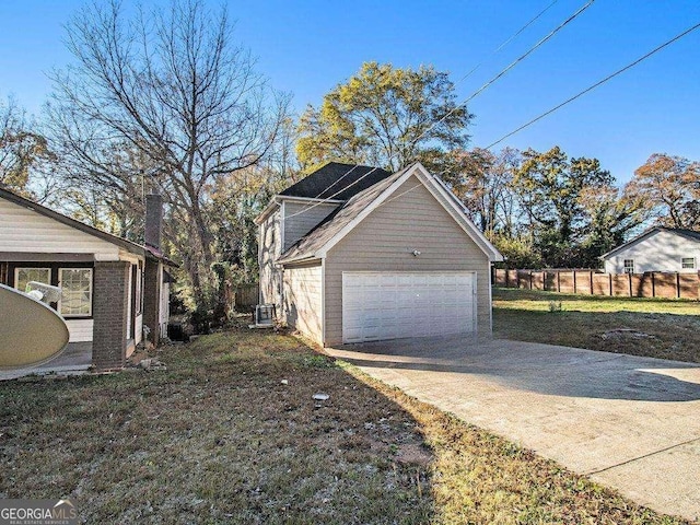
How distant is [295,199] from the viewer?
15695 millimetres

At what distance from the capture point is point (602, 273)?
2736 cm

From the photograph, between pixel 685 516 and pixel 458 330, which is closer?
pixel 685 516

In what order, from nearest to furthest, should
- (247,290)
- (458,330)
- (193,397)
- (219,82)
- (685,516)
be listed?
(685,516)
(193,397)
(458,330)
(219,82)
(247,290)

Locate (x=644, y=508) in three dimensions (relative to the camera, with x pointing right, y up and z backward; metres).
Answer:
(2.36, -1.97, -3.12)

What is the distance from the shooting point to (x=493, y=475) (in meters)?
3.72

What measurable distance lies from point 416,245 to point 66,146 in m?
15.9

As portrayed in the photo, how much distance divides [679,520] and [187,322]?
55.0 feet

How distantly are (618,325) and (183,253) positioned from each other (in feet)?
64.3

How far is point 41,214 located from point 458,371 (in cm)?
882

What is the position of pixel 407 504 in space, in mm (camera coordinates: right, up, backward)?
(482, -2034, -3275)

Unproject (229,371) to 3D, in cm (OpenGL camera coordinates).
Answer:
(-252, -227, -813)

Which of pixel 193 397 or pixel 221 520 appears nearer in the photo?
pixel 221 520

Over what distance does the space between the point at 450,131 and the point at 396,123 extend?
12.5 feet

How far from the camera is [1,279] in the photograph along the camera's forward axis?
32.2ft

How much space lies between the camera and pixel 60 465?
4.01 metres

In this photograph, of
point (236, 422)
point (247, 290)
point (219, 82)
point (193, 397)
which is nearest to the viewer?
point (236, 422)

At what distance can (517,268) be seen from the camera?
117 ft

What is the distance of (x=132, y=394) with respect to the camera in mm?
6535

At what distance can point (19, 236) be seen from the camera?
7523 millimetres

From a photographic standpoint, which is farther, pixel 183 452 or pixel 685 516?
pixel 183 452

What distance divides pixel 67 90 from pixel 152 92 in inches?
128

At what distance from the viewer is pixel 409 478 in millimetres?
3717
